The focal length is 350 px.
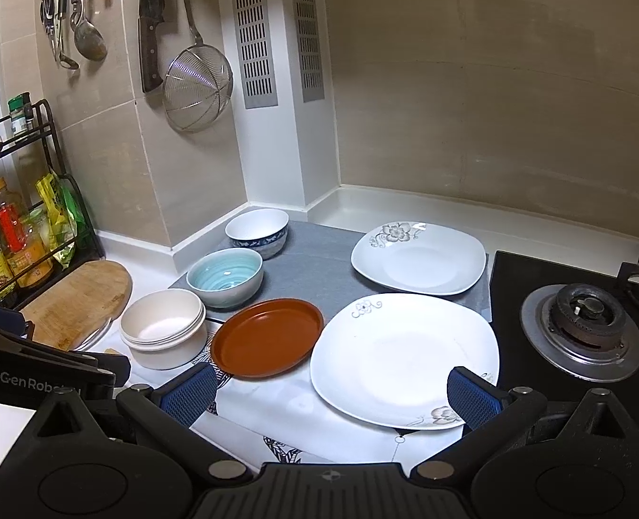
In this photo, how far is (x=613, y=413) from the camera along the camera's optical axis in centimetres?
5.9

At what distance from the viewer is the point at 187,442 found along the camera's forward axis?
0.207 feet

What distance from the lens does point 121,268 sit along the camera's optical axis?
0.647 metres

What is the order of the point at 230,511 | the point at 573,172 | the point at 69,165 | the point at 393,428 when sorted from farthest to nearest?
the point at 69,165
the point at 573,172
the point at 393,428
the point at 230,511

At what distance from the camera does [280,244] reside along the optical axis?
2.090 ft

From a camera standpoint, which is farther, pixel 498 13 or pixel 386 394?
pixel 498 13

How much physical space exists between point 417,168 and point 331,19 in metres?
0.373

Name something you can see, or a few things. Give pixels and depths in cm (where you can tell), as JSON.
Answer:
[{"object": "brown round plate", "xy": [267, 336], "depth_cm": 43.8}, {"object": "teal swirl bowl", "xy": [225, 277], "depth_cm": 56.8}, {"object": "strainer", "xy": [195, 87], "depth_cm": 52.3}, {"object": "cream bowl", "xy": [162, 329]}, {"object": "wooden cutting board", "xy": [75, 300], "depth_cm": 56.2}, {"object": "gas stove burner", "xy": [581, 323], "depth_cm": 37.1}]

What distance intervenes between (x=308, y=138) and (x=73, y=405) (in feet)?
2.174

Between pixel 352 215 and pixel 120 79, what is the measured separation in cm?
55.6

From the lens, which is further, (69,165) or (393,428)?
(69,165)

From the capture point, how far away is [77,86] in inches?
20.63

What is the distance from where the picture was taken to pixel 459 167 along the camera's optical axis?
0.662 m

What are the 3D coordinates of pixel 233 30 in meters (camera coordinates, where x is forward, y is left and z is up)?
(0.575, 0.170, 0.451)

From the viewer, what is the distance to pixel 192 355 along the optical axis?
1.353ft

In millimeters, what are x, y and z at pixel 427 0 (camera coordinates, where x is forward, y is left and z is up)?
(518, -196, 499)

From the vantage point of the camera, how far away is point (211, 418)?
336 mm

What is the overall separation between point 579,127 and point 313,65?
0.530m
